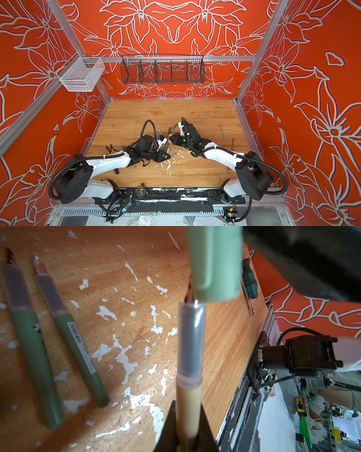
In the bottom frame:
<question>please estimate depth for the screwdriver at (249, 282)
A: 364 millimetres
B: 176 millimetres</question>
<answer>A</answer>
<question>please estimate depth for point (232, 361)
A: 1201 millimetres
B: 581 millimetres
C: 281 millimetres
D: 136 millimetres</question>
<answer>C</answer>
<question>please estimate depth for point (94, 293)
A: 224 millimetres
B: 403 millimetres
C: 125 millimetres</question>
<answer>C</answer>
